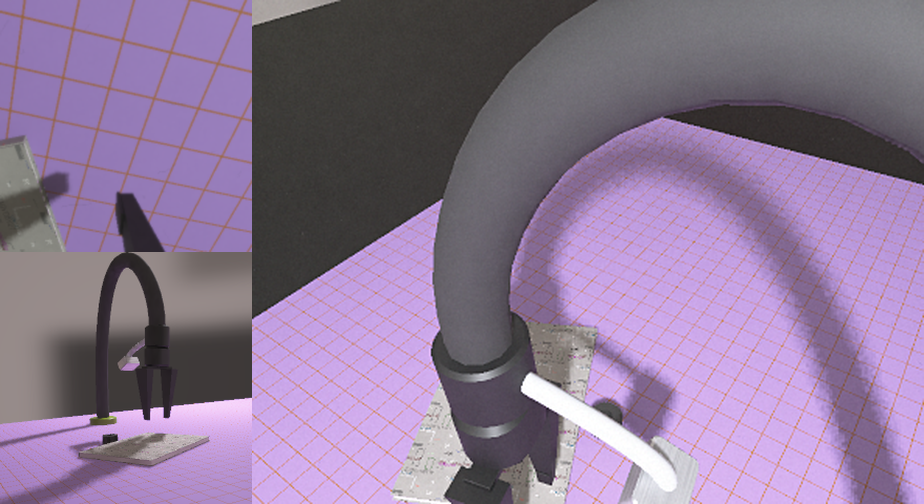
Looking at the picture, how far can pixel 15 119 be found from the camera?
0.184 meters

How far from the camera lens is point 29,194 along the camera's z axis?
7.69 inches

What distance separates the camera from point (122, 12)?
166 mm

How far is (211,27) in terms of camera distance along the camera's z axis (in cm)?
17.4

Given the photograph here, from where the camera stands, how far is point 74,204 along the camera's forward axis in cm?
21.5

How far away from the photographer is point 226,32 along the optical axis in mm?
176

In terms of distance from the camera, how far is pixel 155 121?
194mm

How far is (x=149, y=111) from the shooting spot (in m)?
0.191

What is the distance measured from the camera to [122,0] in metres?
0.164
